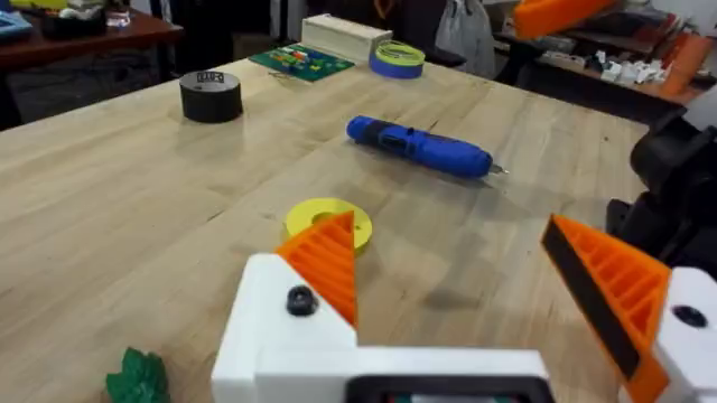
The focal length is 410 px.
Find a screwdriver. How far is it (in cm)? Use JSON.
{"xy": [452, 156], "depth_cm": 54.2}
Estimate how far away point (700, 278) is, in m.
0.155
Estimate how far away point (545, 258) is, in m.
0.448
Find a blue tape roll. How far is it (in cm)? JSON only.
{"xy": [389, 71], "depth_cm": 86.4}
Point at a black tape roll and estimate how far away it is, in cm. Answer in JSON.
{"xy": [210, 87], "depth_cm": 58.8}
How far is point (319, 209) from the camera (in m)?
0.438
